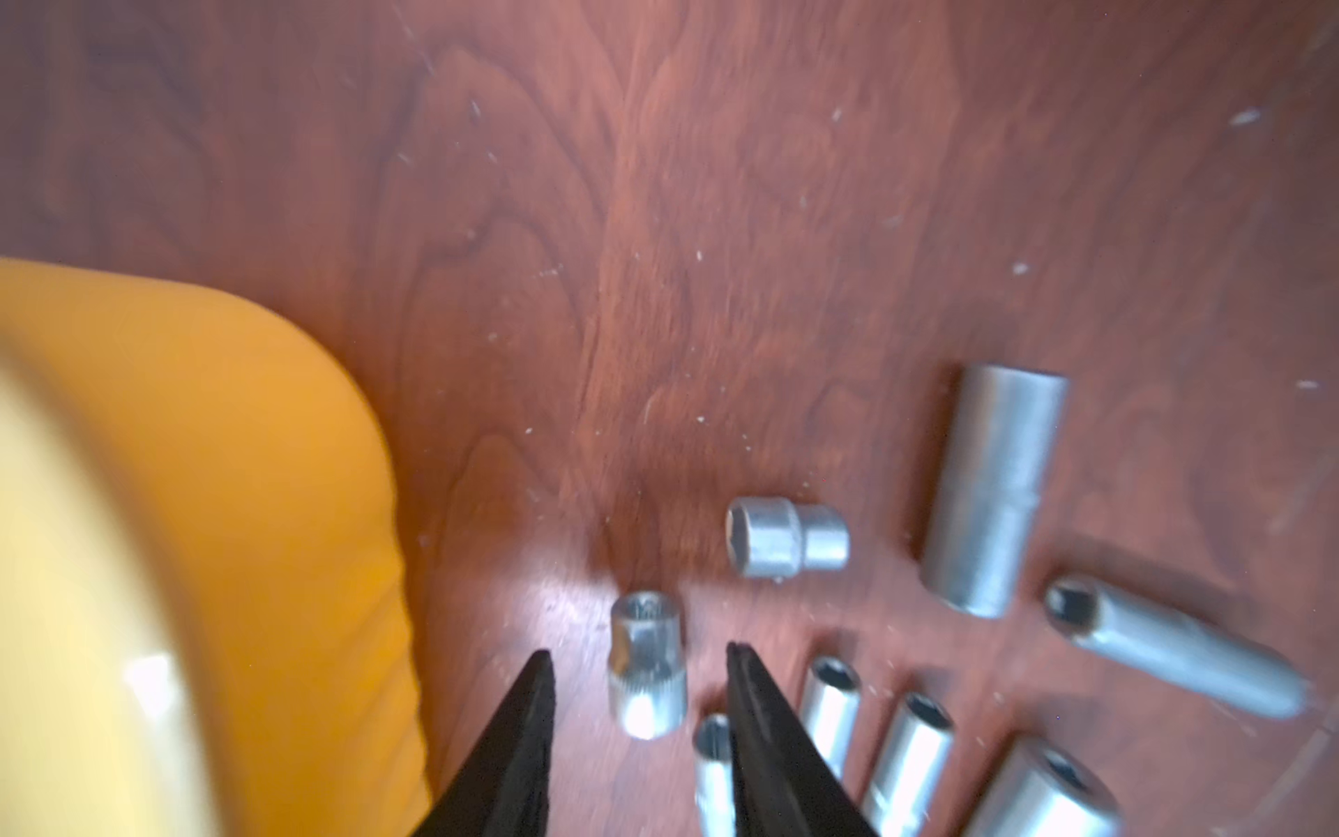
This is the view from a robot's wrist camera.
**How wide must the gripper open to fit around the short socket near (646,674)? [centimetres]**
1.7 cm

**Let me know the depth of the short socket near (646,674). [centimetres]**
10.0 cm

